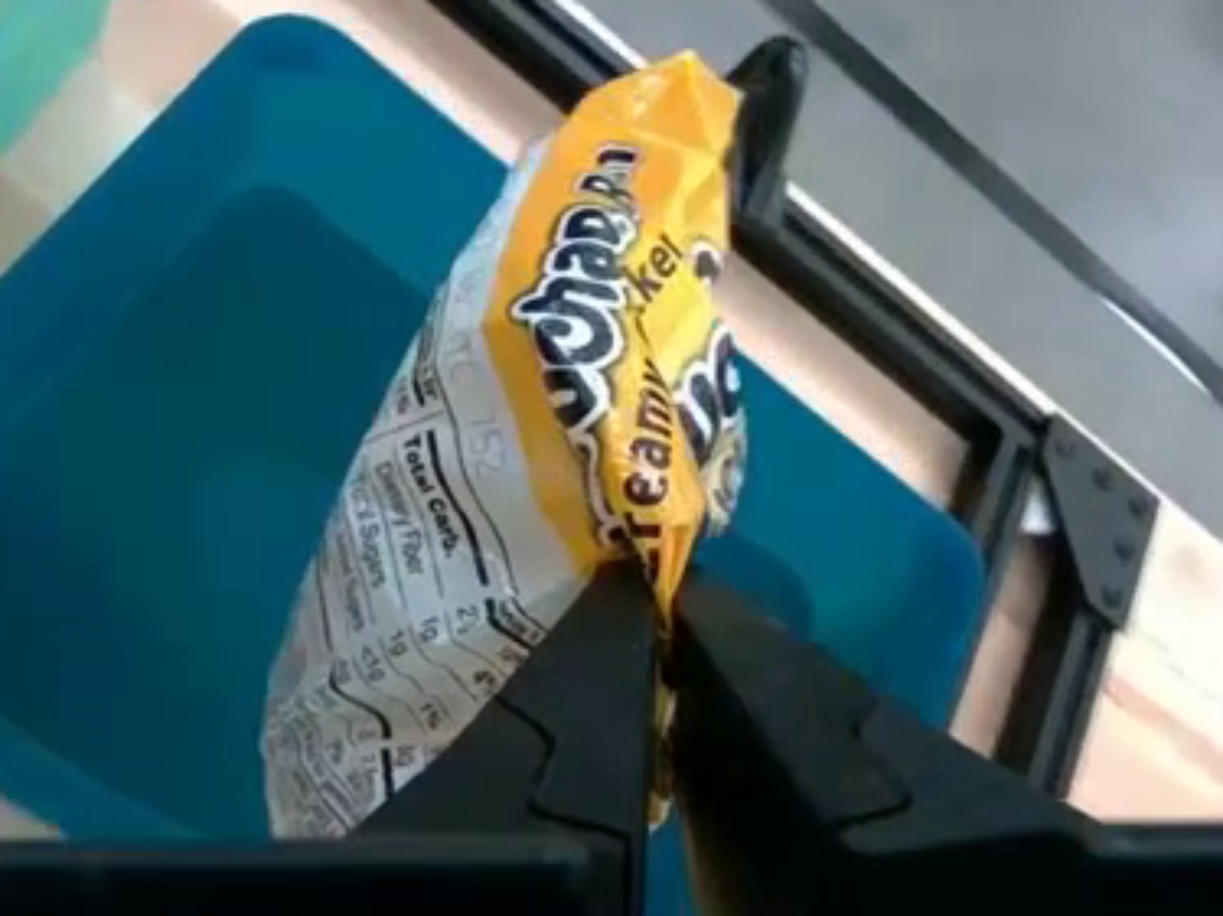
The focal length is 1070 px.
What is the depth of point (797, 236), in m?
0.375
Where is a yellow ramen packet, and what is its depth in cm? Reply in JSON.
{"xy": [549, 464], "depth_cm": 10.2}
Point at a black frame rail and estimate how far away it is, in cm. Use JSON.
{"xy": [1032, 458], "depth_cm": 39.8}
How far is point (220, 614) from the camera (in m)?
0.286
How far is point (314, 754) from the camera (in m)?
0.118
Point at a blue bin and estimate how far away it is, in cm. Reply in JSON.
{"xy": [11, 578], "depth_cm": 26.5}
